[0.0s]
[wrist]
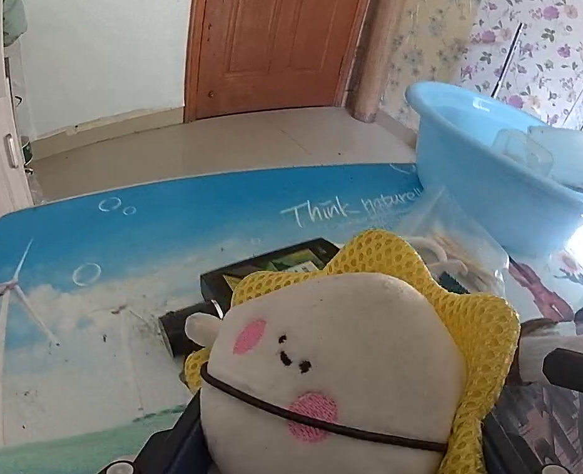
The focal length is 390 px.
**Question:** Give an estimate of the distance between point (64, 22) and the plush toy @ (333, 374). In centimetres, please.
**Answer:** 156.1 cm

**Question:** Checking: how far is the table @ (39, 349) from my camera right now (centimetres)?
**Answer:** 18.3 cm

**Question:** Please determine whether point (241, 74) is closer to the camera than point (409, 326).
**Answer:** no

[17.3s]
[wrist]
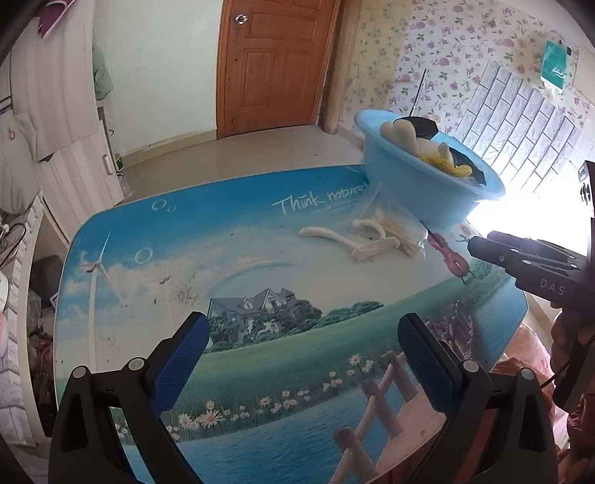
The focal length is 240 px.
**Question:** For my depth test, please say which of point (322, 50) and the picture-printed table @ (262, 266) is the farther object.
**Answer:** point (322, 50)

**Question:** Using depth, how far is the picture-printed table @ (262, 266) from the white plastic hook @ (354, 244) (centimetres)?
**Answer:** 9.4 cm

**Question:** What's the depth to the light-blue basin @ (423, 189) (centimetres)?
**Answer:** 24.0 cm

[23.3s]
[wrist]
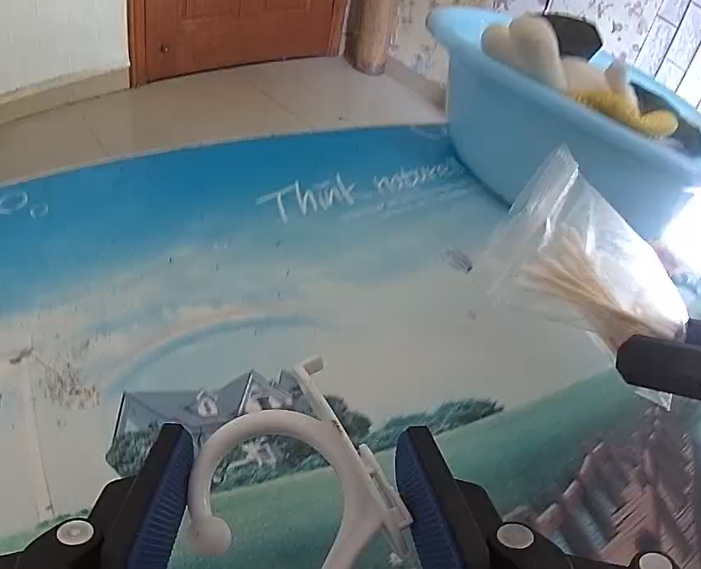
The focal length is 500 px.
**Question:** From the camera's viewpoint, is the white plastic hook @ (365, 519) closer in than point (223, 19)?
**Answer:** yes

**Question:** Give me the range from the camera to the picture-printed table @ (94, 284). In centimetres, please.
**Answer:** 20.5 cm

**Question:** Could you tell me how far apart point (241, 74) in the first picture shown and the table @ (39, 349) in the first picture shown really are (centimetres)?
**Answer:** 167.6 cm

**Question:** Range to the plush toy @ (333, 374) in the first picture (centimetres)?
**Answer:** 8.5 cm

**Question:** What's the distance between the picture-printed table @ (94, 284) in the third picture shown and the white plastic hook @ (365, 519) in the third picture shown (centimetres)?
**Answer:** 16.2 cm

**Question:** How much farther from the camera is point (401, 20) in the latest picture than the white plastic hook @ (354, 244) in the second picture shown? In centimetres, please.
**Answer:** 150.4 cm

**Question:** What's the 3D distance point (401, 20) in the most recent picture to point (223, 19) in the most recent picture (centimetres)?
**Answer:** 67.2 cm

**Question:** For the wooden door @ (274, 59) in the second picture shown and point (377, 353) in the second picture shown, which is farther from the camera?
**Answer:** the wooden door @ (274, 59) in the second picture shown

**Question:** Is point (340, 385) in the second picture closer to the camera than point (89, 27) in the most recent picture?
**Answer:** yes

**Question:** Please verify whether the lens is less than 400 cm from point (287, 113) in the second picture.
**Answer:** yes

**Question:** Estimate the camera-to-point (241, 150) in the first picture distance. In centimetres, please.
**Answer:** 151.9 cm

